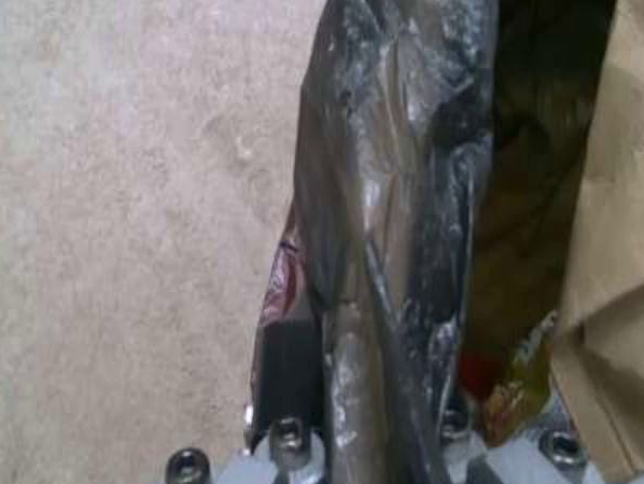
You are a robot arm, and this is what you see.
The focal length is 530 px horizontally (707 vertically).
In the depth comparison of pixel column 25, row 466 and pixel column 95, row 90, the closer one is pixel column 25, row 466.
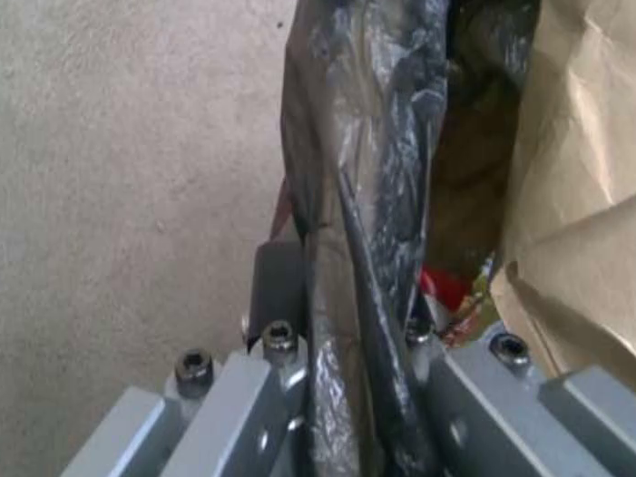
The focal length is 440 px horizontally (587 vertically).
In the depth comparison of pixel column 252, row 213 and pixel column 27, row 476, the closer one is pixel column 27, row 476.
